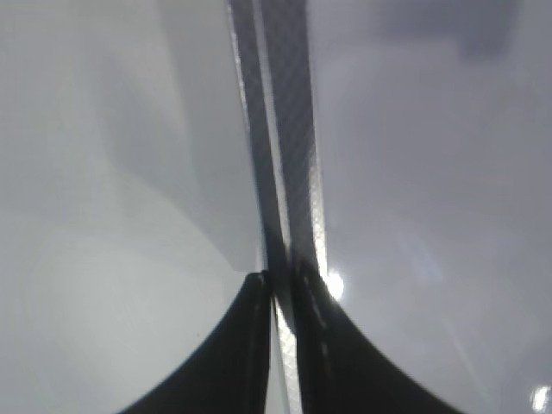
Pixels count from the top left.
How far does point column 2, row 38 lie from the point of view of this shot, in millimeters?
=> 93
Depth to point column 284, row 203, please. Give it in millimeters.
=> 120
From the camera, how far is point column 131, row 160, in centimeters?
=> 10.8
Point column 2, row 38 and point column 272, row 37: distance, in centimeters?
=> 6.0
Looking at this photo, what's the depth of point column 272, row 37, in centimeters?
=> 10.2
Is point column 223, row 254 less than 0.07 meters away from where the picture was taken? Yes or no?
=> no
